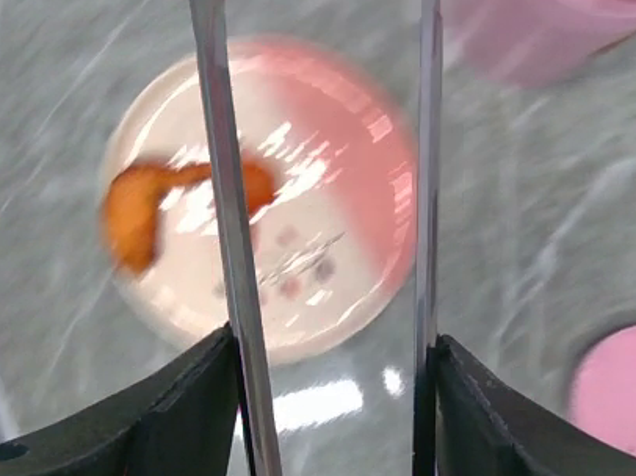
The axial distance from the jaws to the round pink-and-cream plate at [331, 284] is one hundred seventy-six millimetres.
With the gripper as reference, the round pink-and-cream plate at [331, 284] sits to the left.
